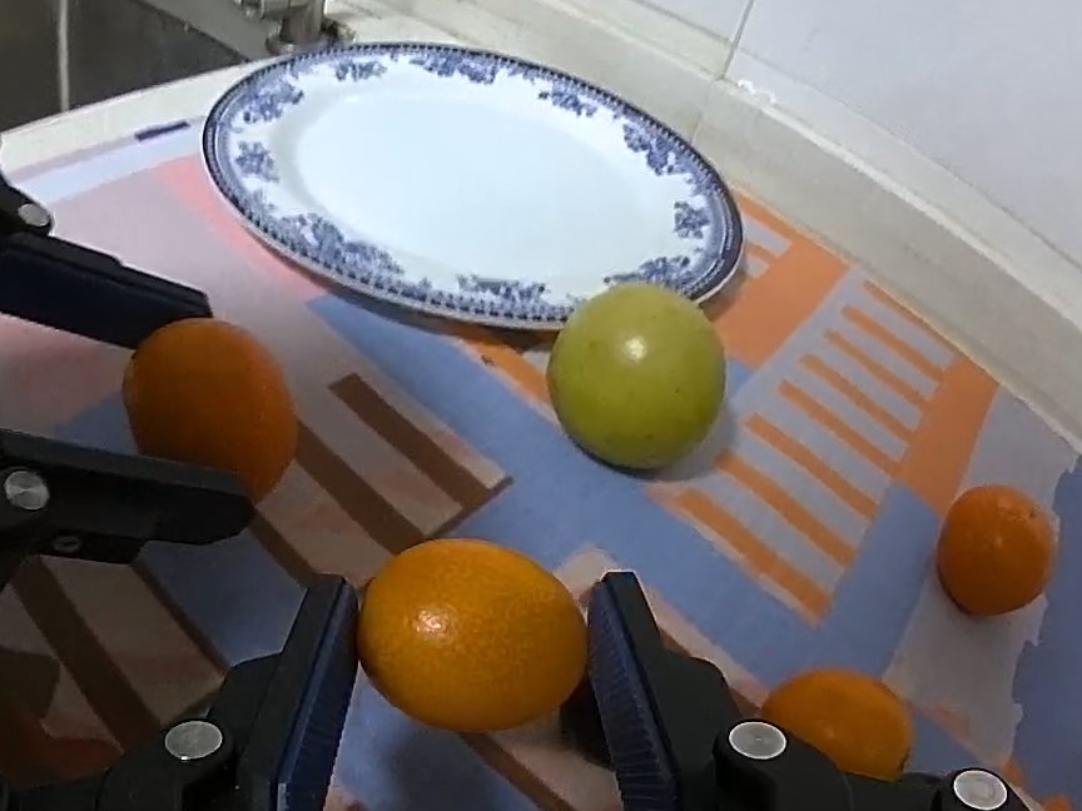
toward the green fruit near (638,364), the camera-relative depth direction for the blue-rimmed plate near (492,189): closer
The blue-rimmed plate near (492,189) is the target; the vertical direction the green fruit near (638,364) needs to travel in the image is up.
